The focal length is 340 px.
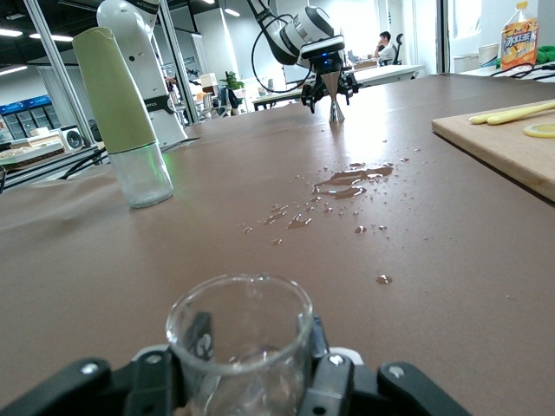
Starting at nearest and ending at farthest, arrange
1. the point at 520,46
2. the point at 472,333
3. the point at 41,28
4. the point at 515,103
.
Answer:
the point at 472,333, the point at 515,103, the point at 520,46, the point at 41,28

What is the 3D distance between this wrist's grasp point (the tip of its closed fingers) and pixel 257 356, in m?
0.01

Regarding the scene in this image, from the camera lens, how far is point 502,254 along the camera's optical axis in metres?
0.21

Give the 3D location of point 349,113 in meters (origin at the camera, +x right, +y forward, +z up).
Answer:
(0.191, 0.922, 0.263)

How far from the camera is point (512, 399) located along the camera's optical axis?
0.13m

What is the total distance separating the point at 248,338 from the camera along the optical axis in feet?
0.49

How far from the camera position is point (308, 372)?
0.12 meters

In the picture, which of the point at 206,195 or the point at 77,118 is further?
the point at 77,118

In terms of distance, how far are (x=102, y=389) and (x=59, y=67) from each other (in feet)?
6.78

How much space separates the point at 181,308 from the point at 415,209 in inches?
9.22

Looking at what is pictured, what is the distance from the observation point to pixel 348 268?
0.24 m

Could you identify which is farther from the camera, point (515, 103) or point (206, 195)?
point (515, 103)

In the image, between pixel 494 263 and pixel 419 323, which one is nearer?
pixel 419 323

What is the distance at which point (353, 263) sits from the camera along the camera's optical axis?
0.792ft

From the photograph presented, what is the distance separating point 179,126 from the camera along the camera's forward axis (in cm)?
101.9

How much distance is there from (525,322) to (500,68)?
1.35m

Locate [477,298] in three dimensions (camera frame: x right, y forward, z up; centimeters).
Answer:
(10.9, 18.3, -4.9)

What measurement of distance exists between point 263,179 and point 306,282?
27.9 cm

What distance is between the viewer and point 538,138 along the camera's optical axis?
35.1cm

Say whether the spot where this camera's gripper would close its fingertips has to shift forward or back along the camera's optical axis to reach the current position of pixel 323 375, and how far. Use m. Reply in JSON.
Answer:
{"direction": "back", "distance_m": 0.057}

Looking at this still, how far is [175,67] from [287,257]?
5.156 feet

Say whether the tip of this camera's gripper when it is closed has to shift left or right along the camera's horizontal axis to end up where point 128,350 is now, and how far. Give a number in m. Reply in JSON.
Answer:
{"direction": "left", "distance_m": 0.081}

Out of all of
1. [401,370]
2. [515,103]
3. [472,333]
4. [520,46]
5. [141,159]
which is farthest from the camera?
[520,46]

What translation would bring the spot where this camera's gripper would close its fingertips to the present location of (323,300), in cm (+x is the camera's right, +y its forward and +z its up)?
(3.8, 4.6, 0.3)

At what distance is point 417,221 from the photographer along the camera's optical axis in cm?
28.0

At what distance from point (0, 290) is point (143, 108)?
0.905 ft

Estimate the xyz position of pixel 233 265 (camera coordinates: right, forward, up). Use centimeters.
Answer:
(-3.8, 27.5, -4.6)
